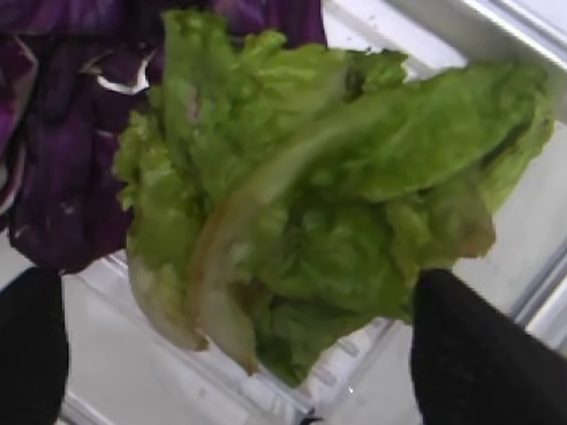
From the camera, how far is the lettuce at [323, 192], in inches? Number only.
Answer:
7
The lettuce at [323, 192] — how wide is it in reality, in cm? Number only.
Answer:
10
